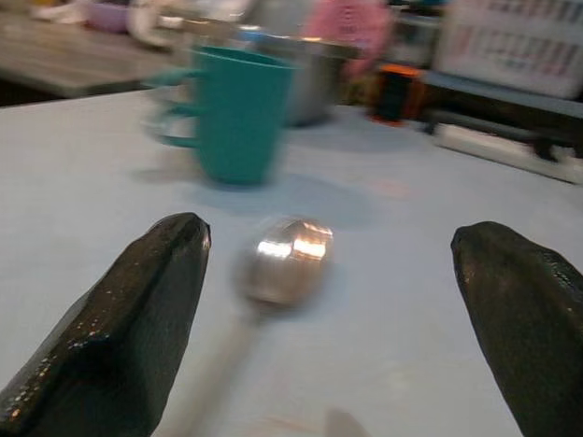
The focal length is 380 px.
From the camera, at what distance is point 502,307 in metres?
0.079

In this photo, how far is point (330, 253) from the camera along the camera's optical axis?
0.769 ft

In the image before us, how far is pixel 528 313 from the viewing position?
0.231 ft

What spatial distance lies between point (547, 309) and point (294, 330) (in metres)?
0.122

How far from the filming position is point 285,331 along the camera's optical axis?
172mm

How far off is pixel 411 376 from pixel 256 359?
6.7 cm

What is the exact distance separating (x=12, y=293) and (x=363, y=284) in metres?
0.169

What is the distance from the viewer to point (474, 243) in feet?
0.300

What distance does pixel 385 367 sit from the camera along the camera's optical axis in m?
0.165

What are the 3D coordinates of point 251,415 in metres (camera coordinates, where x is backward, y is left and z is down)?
(-0.135, 0.014, 0.070)

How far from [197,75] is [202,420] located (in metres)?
0.204

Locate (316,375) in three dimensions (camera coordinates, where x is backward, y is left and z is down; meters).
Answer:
(-0.155, -0.010, 0.064)

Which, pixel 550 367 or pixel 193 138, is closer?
pixel 550 367

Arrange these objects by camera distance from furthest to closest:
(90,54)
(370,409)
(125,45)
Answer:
1. (125,45)
2. (90,54)
3. (370,409)

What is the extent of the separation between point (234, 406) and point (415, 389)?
0.244ft

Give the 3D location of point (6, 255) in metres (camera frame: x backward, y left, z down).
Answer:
(-0.184, 0.139, 0.018)

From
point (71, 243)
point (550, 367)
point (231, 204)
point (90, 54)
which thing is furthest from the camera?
point (90, 54)

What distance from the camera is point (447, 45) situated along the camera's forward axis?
59.9cm

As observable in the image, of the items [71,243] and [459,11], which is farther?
[459,11]

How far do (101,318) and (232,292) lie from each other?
0.132 m

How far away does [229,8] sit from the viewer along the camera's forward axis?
822 millimetres

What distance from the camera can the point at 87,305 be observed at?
0.198ft

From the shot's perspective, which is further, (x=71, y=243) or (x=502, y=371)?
(x=71, y=243)
